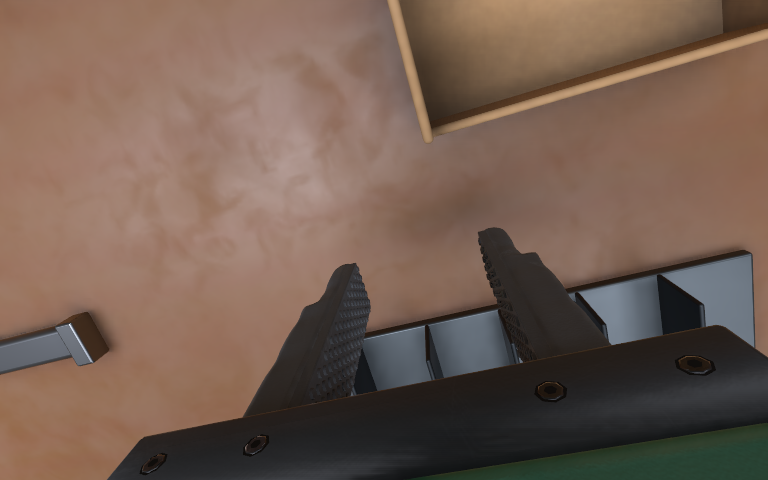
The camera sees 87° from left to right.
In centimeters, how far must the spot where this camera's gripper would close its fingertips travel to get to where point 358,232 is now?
9.4

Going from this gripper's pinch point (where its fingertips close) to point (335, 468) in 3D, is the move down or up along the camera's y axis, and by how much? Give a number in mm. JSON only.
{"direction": "down", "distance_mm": 20}

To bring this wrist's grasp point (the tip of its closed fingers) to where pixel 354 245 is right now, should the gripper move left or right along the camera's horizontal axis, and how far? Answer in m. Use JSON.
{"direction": "left", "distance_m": 0.037}

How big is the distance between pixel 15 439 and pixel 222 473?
436 mm

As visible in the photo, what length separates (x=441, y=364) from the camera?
0.288 m

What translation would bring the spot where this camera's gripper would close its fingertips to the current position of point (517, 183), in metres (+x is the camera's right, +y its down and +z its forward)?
(0.066, -0.049, 0.067)

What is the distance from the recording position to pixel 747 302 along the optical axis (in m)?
0.256

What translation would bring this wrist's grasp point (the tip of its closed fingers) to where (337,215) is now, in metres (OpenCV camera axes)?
(-0.048, -0.030, 0.083)

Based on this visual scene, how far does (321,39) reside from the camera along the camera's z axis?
9.24 inches

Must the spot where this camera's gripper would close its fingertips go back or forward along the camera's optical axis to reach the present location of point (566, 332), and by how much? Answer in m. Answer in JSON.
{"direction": "back", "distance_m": 0.093}

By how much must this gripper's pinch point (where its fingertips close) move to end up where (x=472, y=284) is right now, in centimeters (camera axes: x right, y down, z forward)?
(4.3, 1.6, 9.1)

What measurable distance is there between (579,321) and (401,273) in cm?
18.5

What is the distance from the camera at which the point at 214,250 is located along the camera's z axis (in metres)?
0.282

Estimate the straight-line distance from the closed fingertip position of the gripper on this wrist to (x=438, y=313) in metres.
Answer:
0.109

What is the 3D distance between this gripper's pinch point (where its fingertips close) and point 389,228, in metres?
0.087

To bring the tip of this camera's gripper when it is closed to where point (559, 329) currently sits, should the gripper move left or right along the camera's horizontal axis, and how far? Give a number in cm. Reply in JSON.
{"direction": "right", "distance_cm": 2.3}

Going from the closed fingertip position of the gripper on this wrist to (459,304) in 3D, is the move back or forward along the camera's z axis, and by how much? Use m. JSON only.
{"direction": "forward", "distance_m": 0.096}

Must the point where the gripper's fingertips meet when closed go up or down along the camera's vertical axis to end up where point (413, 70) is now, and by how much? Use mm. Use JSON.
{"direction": "up", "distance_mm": 74}

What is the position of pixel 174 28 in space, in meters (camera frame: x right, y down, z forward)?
(-0.124, -0.125, 0.239)
